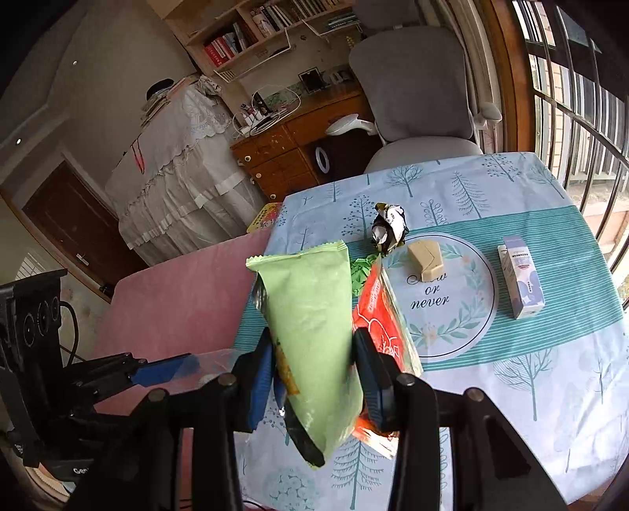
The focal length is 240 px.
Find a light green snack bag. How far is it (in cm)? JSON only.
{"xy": [310, 325], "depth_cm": 11.1}
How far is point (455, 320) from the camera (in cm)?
26.3
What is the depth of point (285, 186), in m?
1.34
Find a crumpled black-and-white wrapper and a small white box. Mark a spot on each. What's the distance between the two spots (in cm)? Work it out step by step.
Crumpled black-and-white wrapper: pixel (387, 230), depth ≈ 32.6 cm
Small white box: pixel (521, 281), depth ≈ 21.0 cm
Gap across the image ≈ 16.3 cm
Depth gap = 32.6 - 21.0 = 11.6 cm
Straight-line distance = sqrt(gap across the image^2 + depth gap^2) = sqrt(16.3^2 + 11.6^2) = 20.0 cm
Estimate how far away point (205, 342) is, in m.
0.64
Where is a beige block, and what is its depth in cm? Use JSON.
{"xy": [425, 255], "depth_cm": 30.9}
